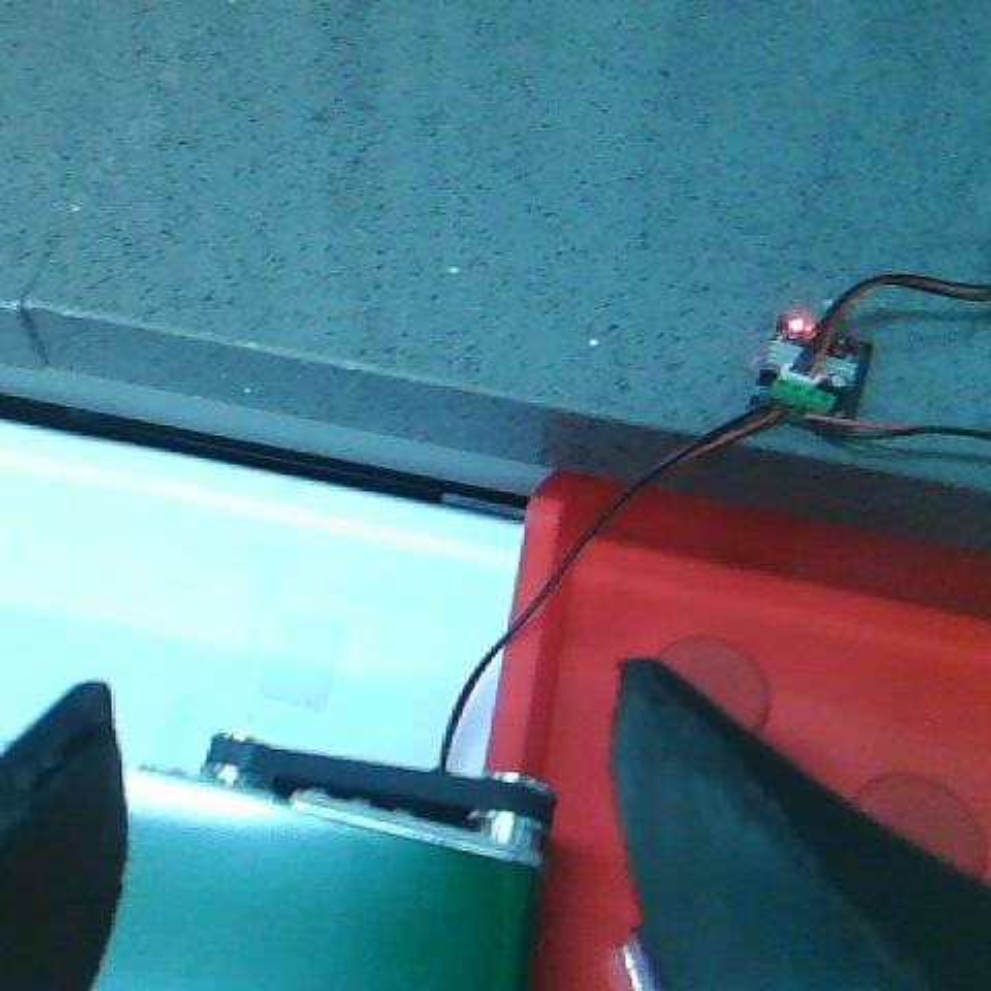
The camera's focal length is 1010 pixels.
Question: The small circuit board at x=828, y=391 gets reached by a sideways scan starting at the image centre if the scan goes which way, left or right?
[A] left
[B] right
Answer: B

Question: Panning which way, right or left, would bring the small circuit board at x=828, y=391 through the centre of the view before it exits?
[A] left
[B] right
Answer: B

